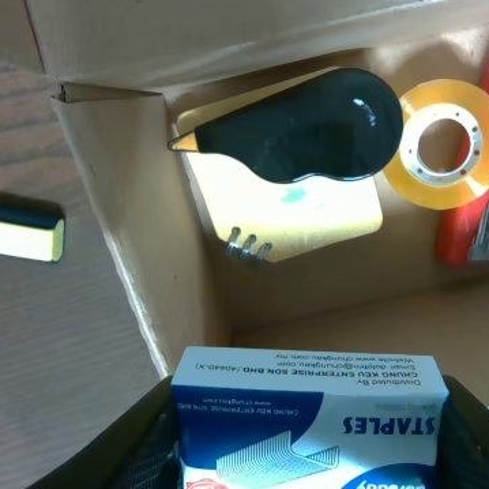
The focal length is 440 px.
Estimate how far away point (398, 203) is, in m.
0.227
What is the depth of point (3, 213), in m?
0.204
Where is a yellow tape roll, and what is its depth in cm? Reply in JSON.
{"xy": [443, 100], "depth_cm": 18.8}
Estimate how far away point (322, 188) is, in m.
0.211
